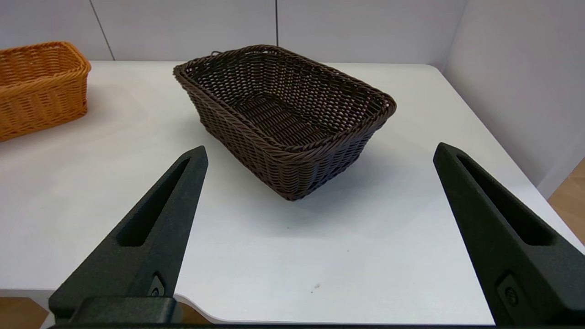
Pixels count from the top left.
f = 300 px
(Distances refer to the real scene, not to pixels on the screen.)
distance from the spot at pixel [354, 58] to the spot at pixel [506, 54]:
33.1 cm.
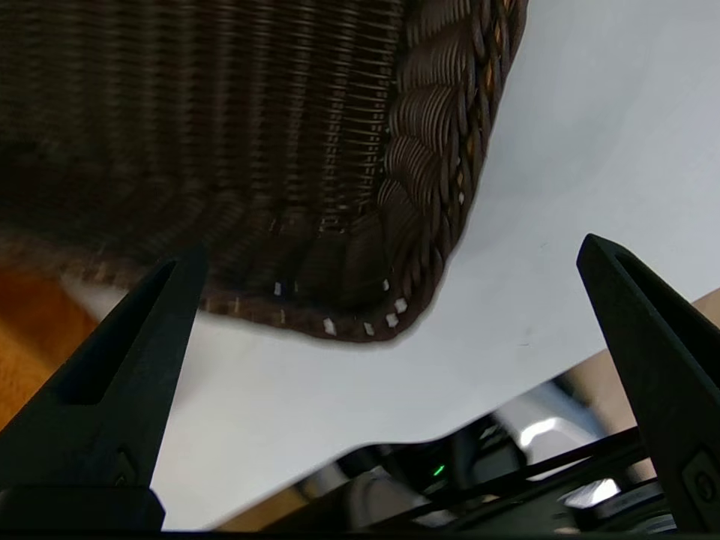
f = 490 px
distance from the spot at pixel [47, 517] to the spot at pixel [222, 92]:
24.7 cm.
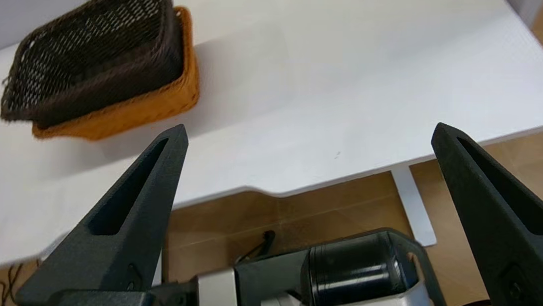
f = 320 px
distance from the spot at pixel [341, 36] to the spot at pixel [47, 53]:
56.3 cm.
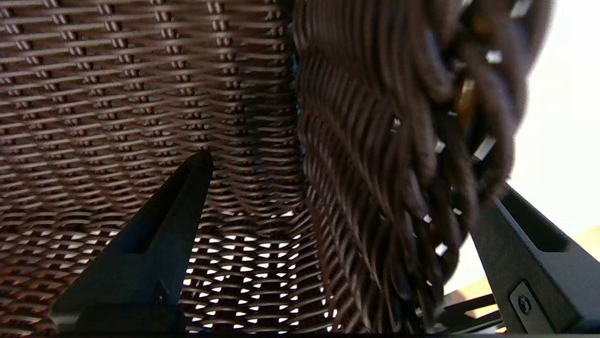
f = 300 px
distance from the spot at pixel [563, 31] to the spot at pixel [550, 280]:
19.7 cm.
